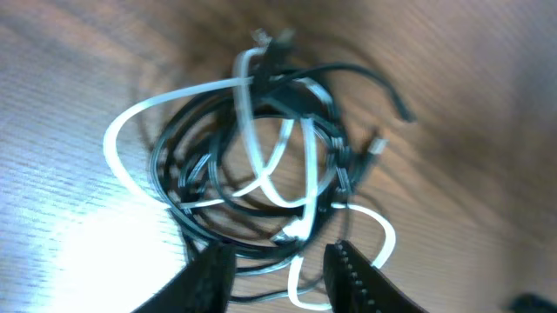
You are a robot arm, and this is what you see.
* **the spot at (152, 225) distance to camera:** 166 mm
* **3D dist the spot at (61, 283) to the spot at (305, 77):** 182 mm
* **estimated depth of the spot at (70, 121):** 137 mm
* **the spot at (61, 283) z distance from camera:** 157 mm
